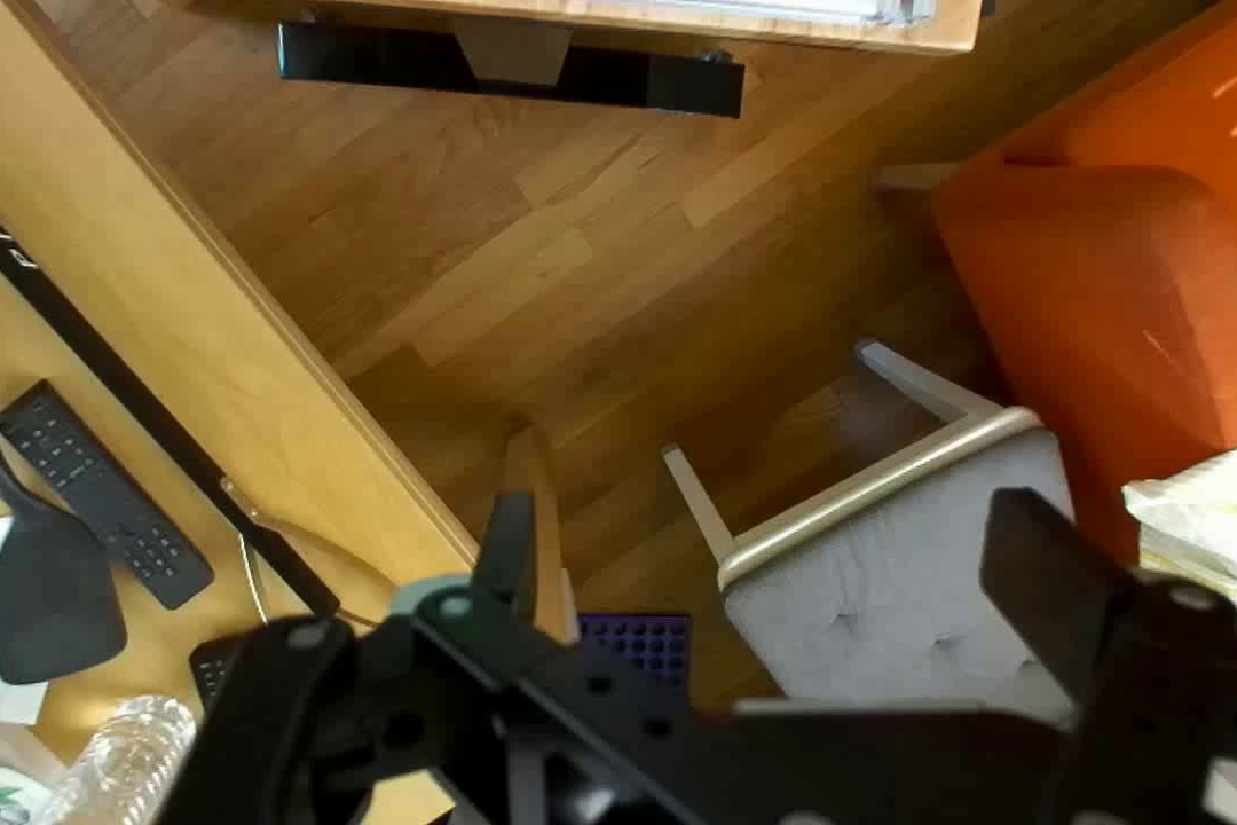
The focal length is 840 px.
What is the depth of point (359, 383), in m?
1.373
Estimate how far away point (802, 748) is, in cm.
8.9
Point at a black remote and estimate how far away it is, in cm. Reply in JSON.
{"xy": [38, 422], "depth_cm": 57.7}
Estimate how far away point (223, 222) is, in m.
1.294
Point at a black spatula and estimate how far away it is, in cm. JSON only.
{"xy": [58, 631], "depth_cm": 59.7}
